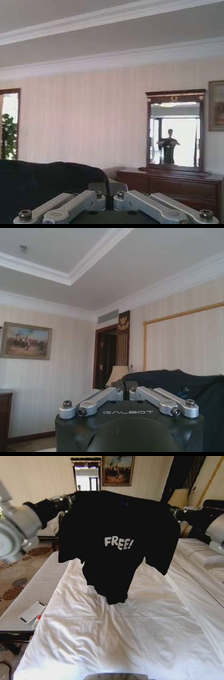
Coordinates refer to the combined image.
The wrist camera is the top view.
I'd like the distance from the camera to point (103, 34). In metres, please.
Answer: 3.207 metres
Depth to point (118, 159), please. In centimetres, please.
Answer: 370.3 centimetres
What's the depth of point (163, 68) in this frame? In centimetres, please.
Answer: 356.3 centimetres
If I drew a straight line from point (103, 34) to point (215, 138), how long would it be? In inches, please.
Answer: 70.4 inches
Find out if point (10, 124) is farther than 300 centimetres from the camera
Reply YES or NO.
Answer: YES
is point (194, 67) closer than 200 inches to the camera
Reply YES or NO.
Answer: YES
